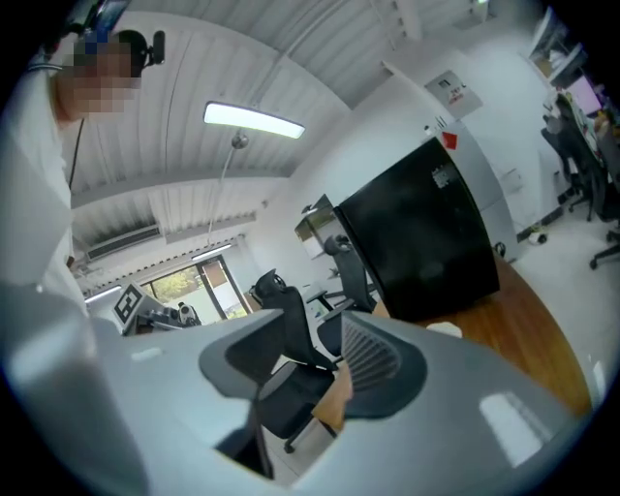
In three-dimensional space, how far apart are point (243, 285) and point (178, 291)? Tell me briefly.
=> It comes to 2.04 meters.
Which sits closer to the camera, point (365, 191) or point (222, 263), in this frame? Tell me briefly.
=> That's point (365, 191).
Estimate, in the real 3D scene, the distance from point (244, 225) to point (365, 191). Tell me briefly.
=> About 4.08 meters, straight-line.
